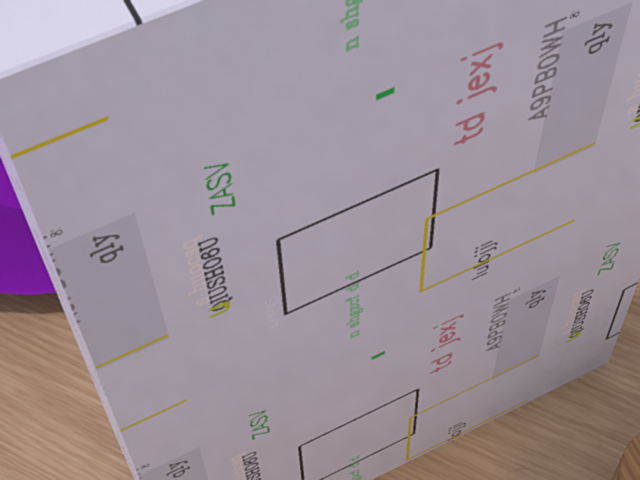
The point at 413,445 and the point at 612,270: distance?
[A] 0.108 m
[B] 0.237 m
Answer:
A
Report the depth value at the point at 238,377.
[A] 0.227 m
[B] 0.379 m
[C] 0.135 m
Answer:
B
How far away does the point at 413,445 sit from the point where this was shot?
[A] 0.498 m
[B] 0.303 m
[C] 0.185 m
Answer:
A
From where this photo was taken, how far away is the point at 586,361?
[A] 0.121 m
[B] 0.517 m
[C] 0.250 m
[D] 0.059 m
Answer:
B
